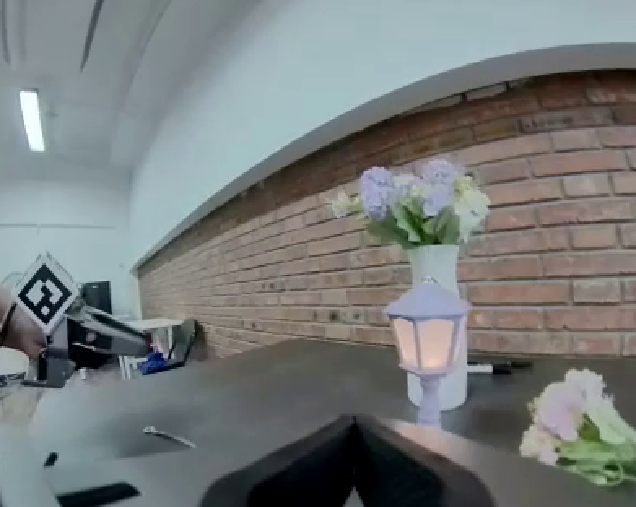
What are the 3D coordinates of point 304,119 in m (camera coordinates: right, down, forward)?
(-0.049, -0.434, 0.774)

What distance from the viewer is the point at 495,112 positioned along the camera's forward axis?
1.663 feet

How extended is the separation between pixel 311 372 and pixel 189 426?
11.01 inches

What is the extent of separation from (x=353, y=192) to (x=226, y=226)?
2.794ft

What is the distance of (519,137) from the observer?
46.5 cm

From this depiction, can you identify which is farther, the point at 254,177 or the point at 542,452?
the point at 254,177

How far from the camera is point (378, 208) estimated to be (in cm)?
28.8

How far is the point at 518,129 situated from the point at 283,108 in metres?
0.743

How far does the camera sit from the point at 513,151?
475 mm

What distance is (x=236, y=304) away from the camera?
1270 millimetres

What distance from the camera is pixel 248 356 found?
67.9 cm

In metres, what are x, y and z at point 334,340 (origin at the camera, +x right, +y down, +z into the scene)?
(0.052, 0.296, 0.801)

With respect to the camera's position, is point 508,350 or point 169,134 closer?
point 508,350

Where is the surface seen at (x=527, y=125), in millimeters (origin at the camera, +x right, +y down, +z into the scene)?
(487, -336, 451)

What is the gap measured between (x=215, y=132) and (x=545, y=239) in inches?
58.28

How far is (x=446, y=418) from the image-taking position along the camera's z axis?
250 mm

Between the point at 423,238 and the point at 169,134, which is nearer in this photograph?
the point at 423,238

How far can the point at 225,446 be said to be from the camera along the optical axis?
0.798 feet

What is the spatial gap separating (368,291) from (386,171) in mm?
477

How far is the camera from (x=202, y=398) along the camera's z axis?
38.8 cm

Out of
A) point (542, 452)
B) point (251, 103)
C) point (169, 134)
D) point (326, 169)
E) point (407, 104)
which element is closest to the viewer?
point (542, 452)

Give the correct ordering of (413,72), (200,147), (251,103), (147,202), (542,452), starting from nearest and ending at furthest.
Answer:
1. (542,452)
2. (413,72)
3. (251,103)
4. (200,147)
5. (147,202)

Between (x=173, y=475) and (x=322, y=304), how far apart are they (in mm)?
691
